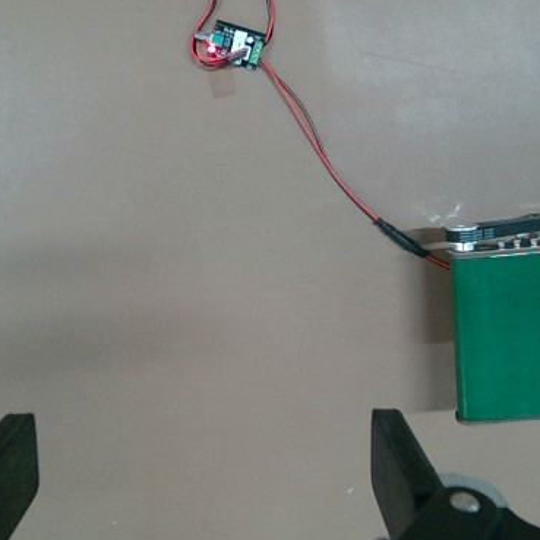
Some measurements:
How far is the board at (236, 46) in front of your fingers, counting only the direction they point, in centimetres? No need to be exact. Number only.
38

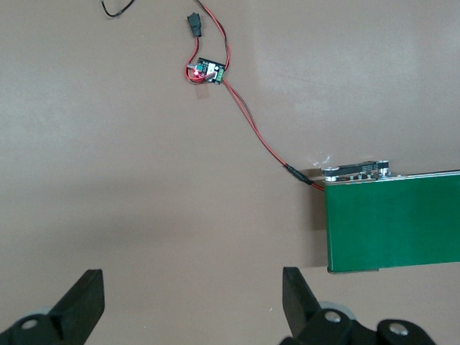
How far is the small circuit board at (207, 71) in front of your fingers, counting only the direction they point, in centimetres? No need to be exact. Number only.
38

